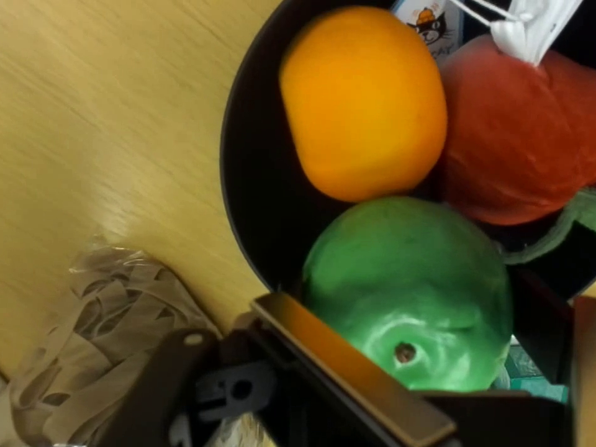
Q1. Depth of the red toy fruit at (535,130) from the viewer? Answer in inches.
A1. 6.2 inches

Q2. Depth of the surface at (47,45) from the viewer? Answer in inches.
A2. 8.6 inches

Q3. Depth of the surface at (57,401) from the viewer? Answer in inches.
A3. 7.5 inches

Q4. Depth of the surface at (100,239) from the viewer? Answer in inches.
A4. 10.4 inches

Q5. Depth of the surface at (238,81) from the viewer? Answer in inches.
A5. 6.2 inches

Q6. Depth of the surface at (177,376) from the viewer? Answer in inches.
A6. 3.8 inches

